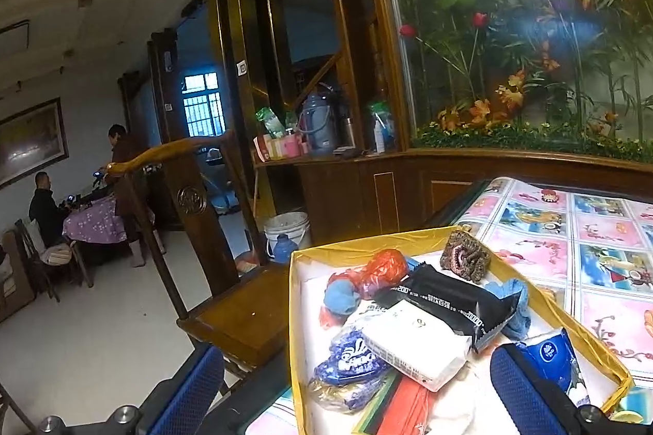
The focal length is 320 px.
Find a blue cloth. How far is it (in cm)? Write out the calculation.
Location: (343, 299)
Opposite edges: (329, 310), (353, 285)
Apparent size = sqrt((353 - 329)^2 + (310 - 285)^2) = 35 px
Real size: about 3.5 cm
Depth = focal length * real size / apparent size = 320 * 3.5 / 35 = 32.0 cm
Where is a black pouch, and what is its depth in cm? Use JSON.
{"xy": [472, 310], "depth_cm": 23.8}
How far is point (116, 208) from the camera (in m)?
2.589
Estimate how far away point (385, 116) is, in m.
1.613
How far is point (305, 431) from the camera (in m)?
0.170
